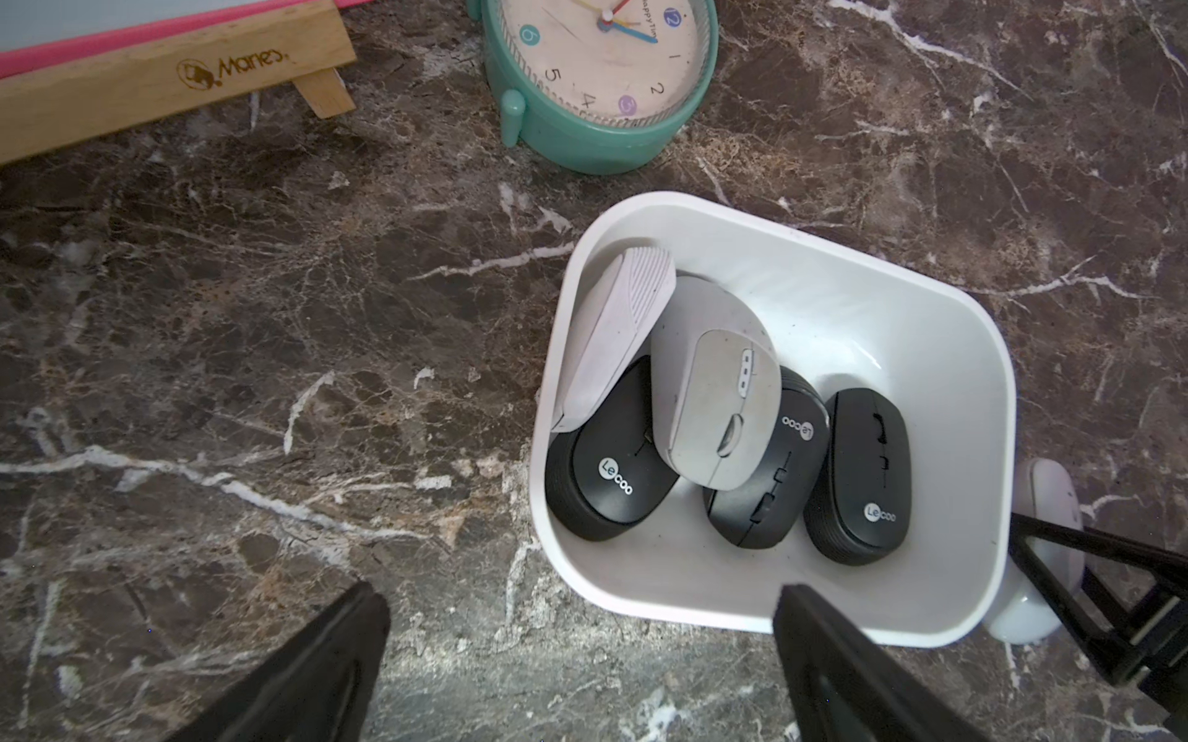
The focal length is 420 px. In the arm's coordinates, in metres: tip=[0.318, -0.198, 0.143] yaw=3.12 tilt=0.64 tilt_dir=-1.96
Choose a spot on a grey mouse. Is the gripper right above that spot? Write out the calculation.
Grey mouse: at (713, 386)
Going straight down, the gripper lands at: (538, 536)
Gap right in the picture ≈ 0.079 m
Gap up in the picture ≈ 0.055 m
Picture right, in the arm's axes = (cos(yaw), sin(yaw)) = (cos(3.12), sin(3.12)) = (-1.000, 0.022)
Picture up, in the arm's axes = (-sin(yaw), cos(yaw)) = (-0.022, -1.000)
Move = gap right * picture right + gap up * picture up = 0.079 * (-1.000, 0.022) + 0.055 * (-0.022, -1.000) = (-0.080, -0.053) m
Target = tip + move = (0.318, -0.198) + (-0.080, -0.053) = (0.238, -0.251) m
Length of the move = sqrt((-0.080)^2 + (-0.053)^2) = 0.096 m
Lined up (within 0.02 m)? 0.096 >= 0.02, so no
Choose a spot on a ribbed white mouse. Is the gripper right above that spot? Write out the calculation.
Ribbed white mouse: at (612, 334)
Going straight down, the gripper lands at: (538, 536)
Gap right in the picture ≈ 0.030 m
Gap up in the picture ≈ 0.074 m
Picture right, in the arm's axes = (cos(yaw), sin(yaw)) = (cos(3.12), sin(3.12)) = (-1.000, 0.022)
Picture up, in the arm's axes = (-sin(yaw), cos(yaw)) = (-0.022, -1.000)
Move = gap right * picture right + gap up * picture up = 0.030 * (-1.000, 0.022) + 0.074 * (-0.022, -1.000) = (-0.032, -0.073) m
Target = tip + move = (0.318, -0.198) + (-0.032, -0.073) = (0.286, -0.271) m
Length of the move = sqrt((-0.032)^2 + (-0.073)^2) = 0.080 m
Lined up (within 0.02 m)? 0.080 >= 0.02, so no
